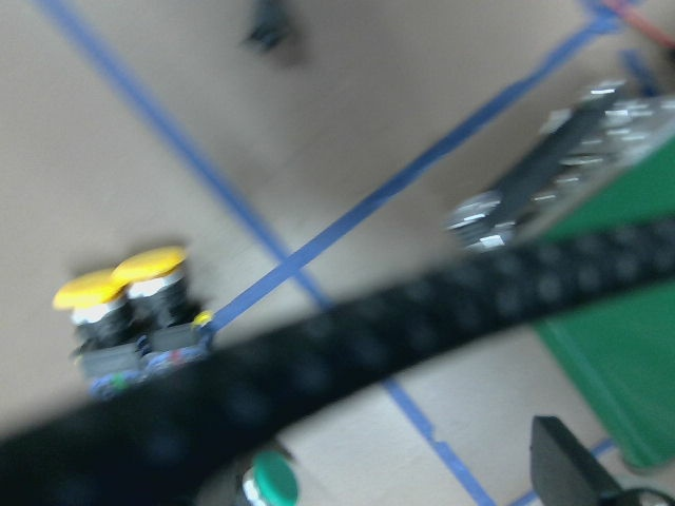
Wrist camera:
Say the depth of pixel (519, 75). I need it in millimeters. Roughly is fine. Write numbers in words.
Two hundred eighty-nine millimetres
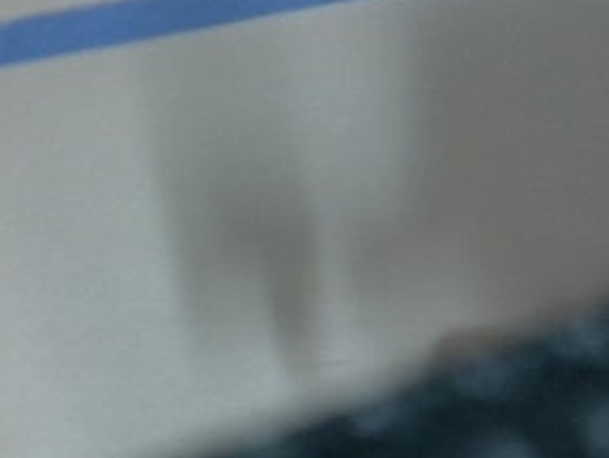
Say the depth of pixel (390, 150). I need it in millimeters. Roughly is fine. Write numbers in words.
Two hundred twenty millimetres
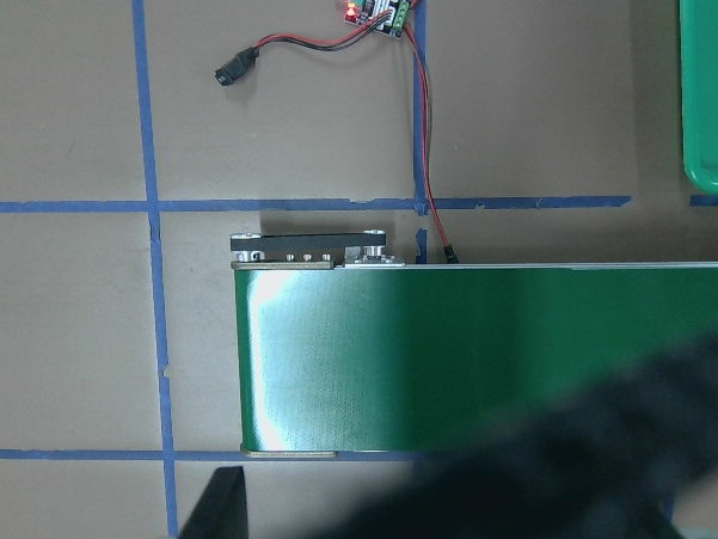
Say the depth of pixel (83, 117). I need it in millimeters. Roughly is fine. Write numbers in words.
Four hundred ninety-three millimetres
